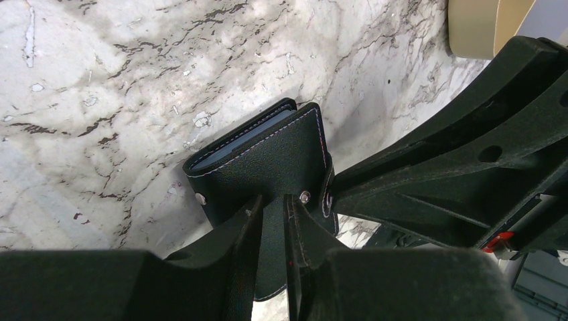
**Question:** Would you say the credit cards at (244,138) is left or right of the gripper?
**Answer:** Left

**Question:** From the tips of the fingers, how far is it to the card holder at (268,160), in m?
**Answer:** ~0.021 m

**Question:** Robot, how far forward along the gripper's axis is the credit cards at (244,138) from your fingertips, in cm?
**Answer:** ~2.0 cm

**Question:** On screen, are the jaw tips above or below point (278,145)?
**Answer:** Below

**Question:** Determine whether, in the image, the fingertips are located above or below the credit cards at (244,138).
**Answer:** Below

